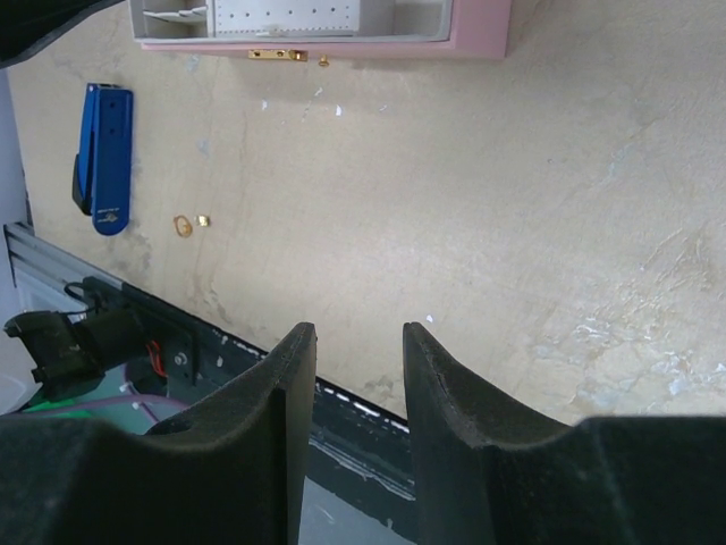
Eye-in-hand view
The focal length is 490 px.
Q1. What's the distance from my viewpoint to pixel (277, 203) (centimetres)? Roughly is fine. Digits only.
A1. 41

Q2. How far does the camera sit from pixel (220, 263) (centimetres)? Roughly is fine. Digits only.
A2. 47

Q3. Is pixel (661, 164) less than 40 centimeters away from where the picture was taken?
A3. Yes.

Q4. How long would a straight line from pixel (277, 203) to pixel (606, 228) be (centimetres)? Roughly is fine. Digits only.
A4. 25

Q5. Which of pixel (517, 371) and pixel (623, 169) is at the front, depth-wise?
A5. pixel (623, 169)

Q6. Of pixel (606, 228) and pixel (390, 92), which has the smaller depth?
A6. pixel (606, 228)

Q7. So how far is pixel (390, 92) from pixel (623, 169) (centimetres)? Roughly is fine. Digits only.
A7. 15

